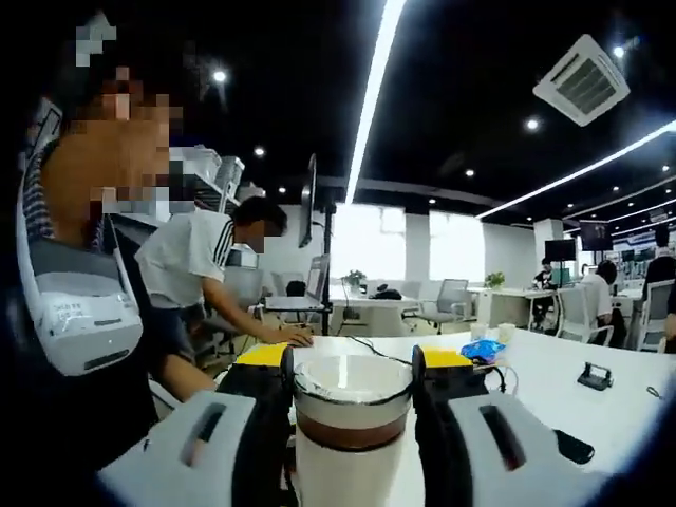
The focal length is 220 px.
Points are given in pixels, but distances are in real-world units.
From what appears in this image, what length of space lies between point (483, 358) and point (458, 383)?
1.951ft

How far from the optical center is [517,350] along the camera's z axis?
0.576 metres

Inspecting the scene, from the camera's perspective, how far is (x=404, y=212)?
493.6 cm

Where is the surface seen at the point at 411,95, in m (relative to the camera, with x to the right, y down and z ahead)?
(0.713, -1.727, 2.011)

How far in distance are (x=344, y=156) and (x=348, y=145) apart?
0.316m

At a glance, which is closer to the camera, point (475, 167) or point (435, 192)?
point (475, 167)

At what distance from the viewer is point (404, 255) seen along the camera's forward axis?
15.467 feet

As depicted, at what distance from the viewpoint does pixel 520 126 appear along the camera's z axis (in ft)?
6.337

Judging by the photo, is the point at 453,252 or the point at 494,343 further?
the point at 453,252

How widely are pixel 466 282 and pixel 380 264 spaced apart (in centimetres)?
221.2

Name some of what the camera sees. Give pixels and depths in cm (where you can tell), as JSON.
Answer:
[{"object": "cup lid", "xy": [352, 386], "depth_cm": 8.3}, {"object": "phone", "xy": [574, 447]}]

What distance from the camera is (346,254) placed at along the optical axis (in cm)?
469.1

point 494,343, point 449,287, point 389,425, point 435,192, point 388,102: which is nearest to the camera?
point 389,425

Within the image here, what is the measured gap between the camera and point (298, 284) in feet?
10.113

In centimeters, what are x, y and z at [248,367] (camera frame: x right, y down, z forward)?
(-4.2, 5.1, 7.9)

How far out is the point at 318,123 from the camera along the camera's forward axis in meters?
2.615

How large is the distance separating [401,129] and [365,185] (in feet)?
4.988

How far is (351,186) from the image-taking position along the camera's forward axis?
151.77 inches
